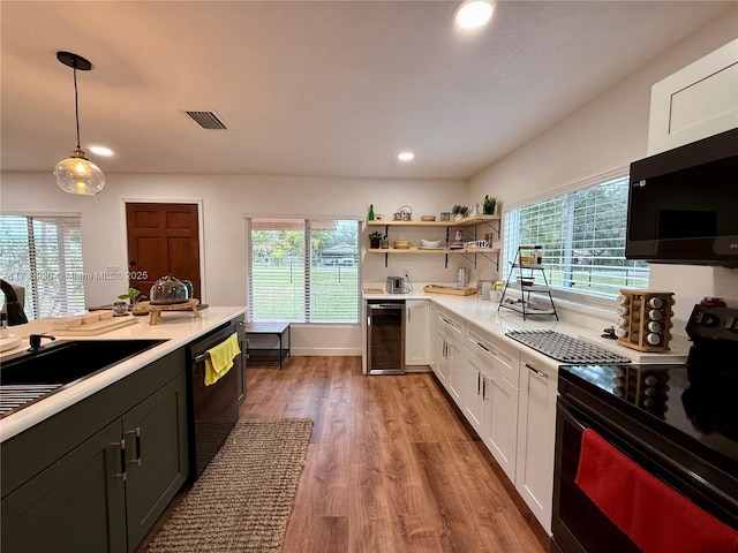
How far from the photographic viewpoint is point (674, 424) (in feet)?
2.69

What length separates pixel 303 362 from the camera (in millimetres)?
4145

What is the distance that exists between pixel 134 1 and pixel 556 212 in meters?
2.85

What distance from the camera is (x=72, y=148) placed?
3.15 metres

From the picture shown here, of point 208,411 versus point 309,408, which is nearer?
point 208,411

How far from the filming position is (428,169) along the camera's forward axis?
3.85 metres

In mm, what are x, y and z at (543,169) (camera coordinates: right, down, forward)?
(1465, -894, 2631)

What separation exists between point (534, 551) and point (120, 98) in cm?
361

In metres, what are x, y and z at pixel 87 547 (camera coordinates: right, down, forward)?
(-0.99, 0.95, 1.10)

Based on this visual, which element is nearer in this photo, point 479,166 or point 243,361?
point 243,361

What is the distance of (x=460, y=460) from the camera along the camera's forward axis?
2156 millimetres

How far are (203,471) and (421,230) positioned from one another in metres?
3.51

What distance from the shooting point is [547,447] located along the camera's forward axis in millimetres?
1450

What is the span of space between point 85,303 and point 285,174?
10.5 ft

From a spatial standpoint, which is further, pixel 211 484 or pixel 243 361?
pixel 243 361

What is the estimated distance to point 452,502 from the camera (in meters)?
1.78

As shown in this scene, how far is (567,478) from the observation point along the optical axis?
1241mm

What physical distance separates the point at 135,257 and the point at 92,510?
3841 millimetres

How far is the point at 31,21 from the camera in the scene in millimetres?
1440

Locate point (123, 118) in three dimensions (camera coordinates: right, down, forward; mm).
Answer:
(-1922, -1244, 2461)

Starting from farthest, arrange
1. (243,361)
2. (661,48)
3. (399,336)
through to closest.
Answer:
(399,336) > (243,361) > (661,48)

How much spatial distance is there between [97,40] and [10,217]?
166 inches

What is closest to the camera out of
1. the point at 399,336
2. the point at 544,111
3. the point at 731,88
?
the point at 731,88
